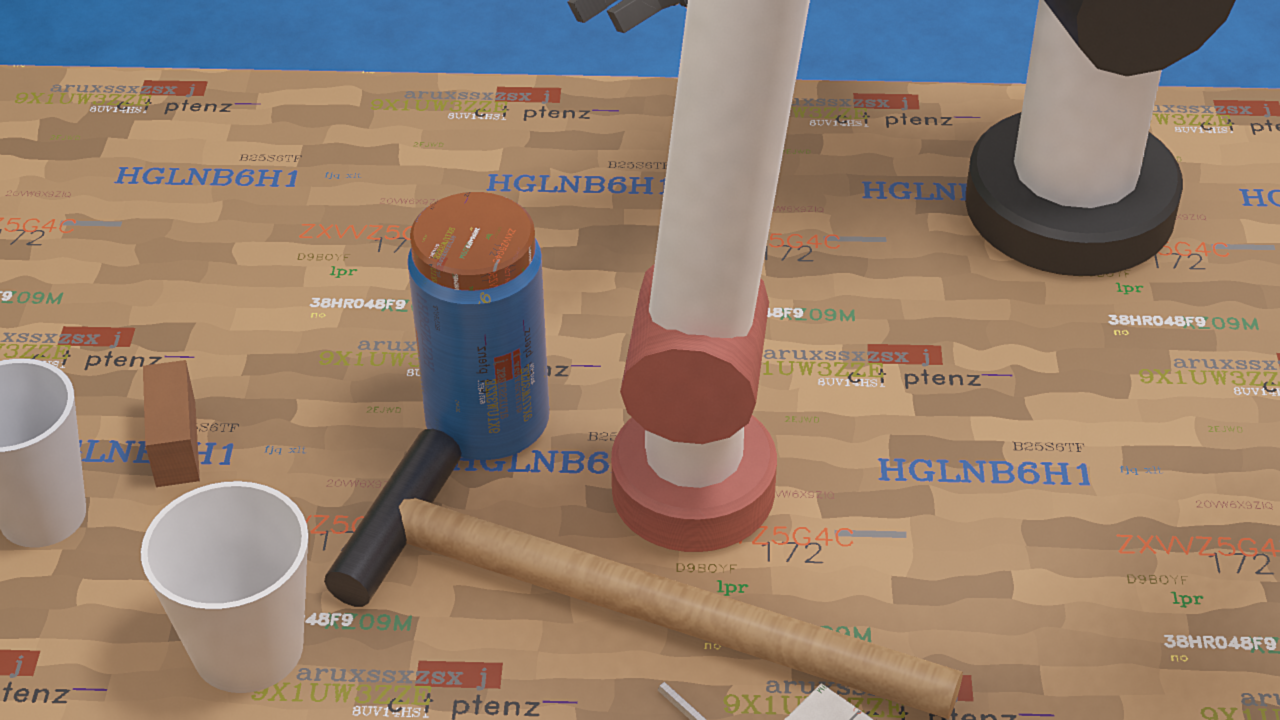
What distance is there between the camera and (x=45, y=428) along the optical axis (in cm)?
115.0

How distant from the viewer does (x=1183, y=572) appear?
1130 millimetres

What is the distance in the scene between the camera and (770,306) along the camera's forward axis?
4.191ft

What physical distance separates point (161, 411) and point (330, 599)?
0.149 m

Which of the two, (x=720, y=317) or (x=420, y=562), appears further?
(x=420, y=562)

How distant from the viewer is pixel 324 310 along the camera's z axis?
4.189ft

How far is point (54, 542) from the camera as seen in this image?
114.7 cm

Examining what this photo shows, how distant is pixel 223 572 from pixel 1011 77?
6.255 ft

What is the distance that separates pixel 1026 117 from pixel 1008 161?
0.150 ft

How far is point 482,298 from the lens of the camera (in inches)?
43.20

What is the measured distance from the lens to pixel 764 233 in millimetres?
1016

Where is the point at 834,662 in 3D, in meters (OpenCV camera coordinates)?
(0.098, 0.152, 1.063)

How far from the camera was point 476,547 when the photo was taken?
1118mm

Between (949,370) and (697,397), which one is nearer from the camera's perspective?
(697,397)

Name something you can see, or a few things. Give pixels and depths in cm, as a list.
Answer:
- cup (42,462): 109.6 cm
- jar (480,323): 110.7 cm

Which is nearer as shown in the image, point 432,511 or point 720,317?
point 720,317

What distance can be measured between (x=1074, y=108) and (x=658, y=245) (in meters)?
0.329

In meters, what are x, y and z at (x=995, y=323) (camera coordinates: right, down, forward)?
(0.213, -0.022, 1.266)
